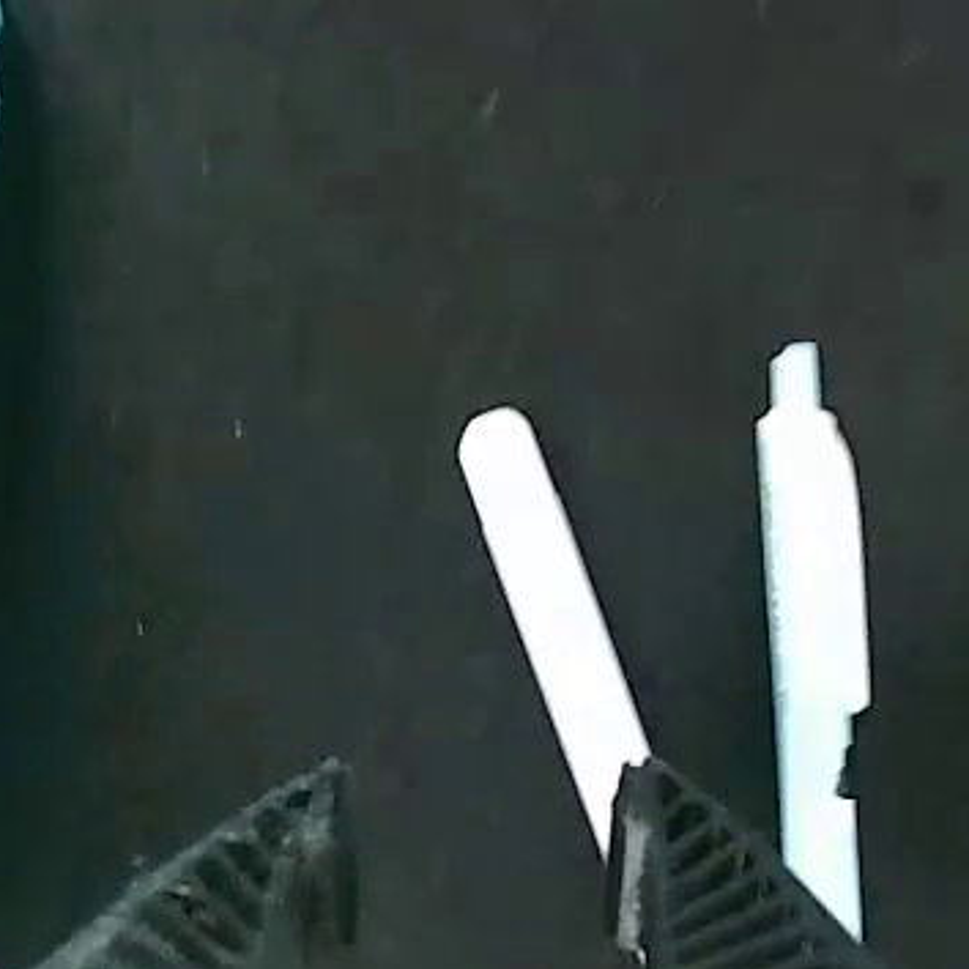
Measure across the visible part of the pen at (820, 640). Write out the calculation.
Actual size: about 1.6 cm
Opposite edges: (771, 644), (866, 637)
Size in the image = sqrt((866 - 771)^2 + (644 - 637)^2) = 95 px
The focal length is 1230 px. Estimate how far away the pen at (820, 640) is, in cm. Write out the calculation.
Depth = focal length * actual size / size in the image = 1230 * 1.6 / 95 = 20.7 cm
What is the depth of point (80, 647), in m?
0.201
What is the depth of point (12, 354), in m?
0.200
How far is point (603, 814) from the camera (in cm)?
20.4
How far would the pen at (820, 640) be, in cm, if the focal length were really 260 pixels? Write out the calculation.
Depth = focal length * actual size / size in the image = 260 * 1.6 / 95 = 4.4 cm
